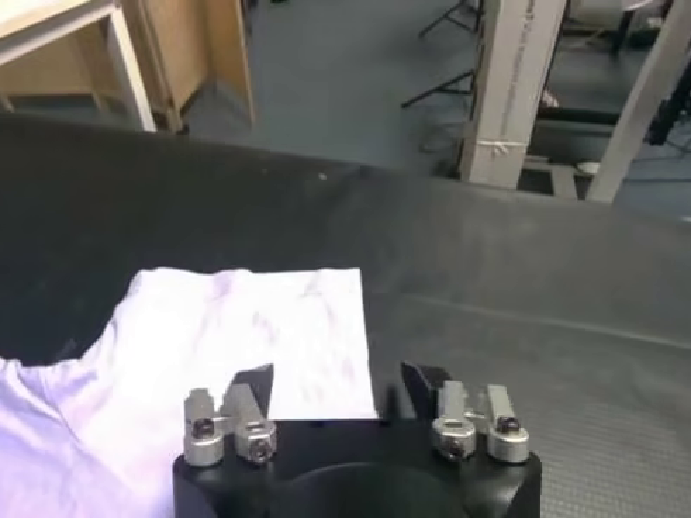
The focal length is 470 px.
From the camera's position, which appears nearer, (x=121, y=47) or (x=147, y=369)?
(x=147, y=369)

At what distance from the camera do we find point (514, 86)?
3.188 ft

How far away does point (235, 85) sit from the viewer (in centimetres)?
211.5

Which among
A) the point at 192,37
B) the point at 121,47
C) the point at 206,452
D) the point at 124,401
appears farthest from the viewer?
the point at 192,37

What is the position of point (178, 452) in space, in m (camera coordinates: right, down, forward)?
(-0.079, 0.091, 0.211)

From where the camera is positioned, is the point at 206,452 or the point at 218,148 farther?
the point at 218,148

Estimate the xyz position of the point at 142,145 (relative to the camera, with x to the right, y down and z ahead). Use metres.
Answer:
(-0.184, -0.103, 0.411)

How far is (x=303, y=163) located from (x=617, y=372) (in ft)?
0.87

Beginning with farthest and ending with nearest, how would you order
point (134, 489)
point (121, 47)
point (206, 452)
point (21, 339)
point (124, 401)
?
point (121, 47) > point (21, 339) > point (124, 401) > point (134, 489) > point (206, 452)

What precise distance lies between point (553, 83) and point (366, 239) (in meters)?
2.45

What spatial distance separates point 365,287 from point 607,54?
2.97 meters

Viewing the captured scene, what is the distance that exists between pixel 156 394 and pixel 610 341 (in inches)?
9.60

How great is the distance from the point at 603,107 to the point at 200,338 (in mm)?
2421

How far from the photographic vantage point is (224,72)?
2.15m

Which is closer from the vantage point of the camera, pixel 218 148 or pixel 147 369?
pixel 147 369

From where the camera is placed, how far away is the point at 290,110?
2.20 m

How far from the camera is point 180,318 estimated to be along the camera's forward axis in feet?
0.88

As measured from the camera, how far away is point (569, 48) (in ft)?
8.87

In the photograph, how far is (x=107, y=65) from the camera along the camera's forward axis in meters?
1.97

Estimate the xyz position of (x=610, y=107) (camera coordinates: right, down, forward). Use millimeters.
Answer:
(1207, -691, 2190)

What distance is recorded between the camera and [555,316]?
27.3 cm

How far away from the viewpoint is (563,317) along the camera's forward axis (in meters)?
0.27

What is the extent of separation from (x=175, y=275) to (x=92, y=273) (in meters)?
0.06
